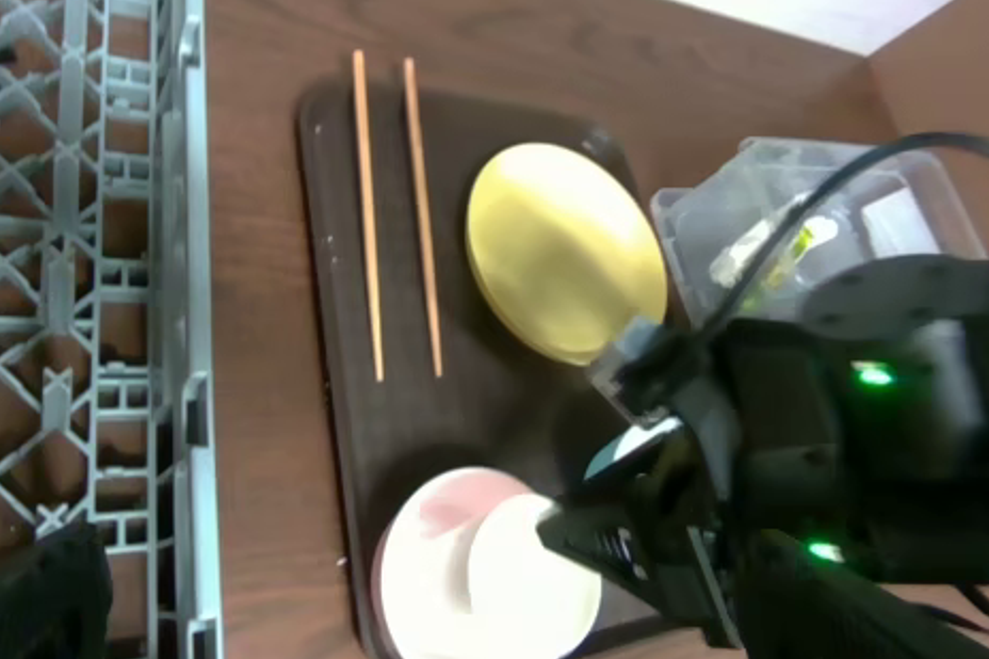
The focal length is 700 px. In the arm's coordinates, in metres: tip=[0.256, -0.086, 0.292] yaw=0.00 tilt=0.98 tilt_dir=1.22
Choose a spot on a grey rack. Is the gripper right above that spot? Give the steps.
Grey rack: at (24, 274)
Going straight down, the gripper lands at: (145, 613)
Gap right in the image ≈ -0.085 m
Gap up in the image ≈ 0.158 m
Image right, in the arm's axes = (cos(yaw), sin(yaw)) = (cos(0.00), sin(0.00)) = (1.000, 0.000)
Image up, in the arm's axes = (-sin(yaw), cos(yaw)) = (0.000, 1.000)
Move = gap right × image right + gap up × image up = -0.085 × (1.000, 0.000) + 0.158 × (0.000, 1.000) = (-0.085, 0.158) m
New position = tip + move = (0.256, -0.086) + (-0.085, 0.158) = (0.171, 0.072) m
Distance to move = √((-0.085)² + 0.158²) = 0.179 m
Lined up (within 0.02 m)? 0.179 ≥ 0.02, so no
